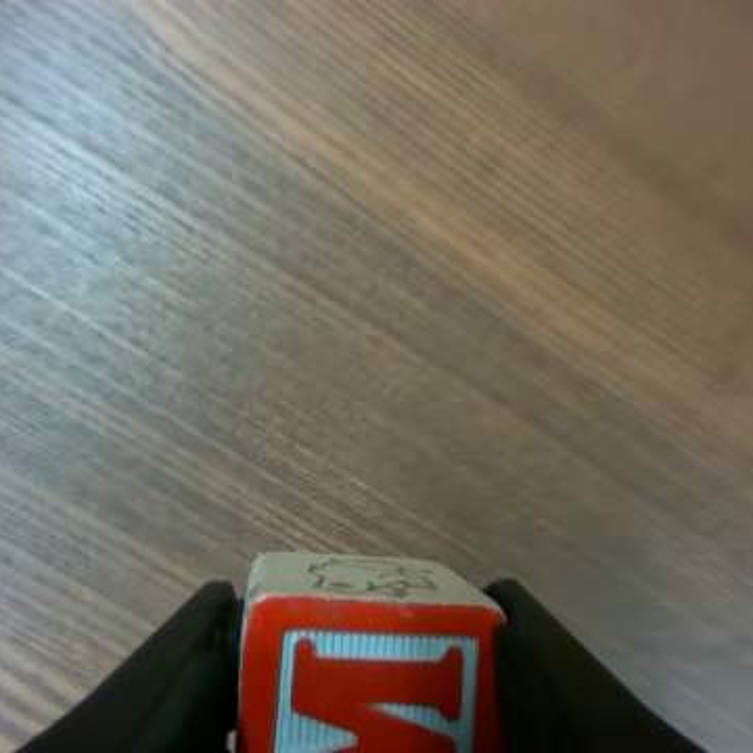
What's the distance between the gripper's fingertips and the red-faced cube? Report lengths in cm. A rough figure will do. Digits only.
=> 2
